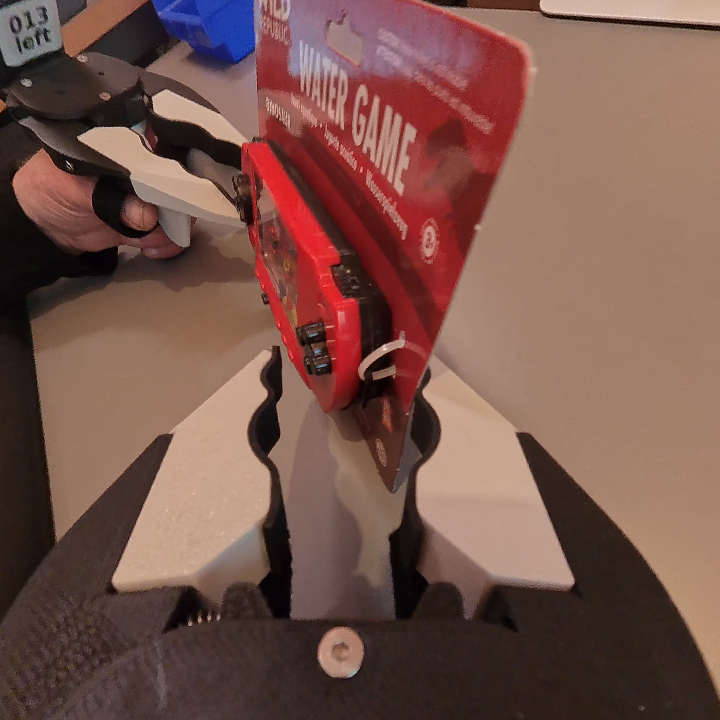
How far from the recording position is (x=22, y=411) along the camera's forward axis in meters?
0.268

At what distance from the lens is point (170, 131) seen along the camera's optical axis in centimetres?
24.8

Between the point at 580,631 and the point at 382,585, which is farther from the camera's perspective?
the point at 382,585

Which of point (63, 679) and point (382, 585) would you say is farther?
point (382, 585)

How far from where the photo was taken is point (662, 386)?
0.154m

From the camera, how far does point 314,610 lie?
0.149 metres

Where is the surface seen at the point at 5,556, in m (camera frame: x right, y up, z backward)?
(-0.190, -0.106, -0.191)

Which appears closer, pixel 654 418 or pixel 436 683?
pixel 436 683

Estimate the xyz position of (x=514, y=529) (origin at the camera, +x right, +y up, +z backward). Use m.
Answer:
(0.028, -0.031, -0.069)

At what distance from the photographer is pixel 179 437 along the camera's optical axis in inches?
3.42

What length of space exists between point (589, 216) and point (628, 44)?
0.158 metres

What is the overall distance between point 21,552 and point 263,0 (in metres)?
0.292

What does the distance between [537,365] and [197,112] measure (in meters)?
0.252

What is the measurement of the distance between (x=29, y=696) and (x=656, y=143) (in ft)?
1.018

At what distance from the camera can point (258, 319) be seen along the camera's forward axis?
10.01 inches

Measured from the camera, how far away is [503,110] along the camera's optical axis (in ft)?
0.220

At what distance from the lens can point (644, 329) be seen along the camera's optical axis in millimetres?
169

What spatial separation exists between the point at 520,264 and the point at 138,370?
0.838 feet

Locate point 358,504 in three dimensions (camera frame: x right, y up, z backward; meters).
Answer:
(-0.001, -0.065, -0.167)

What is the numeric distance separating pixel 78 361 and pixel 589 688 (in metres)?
0.359

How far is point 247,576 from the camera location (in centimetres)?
6.6
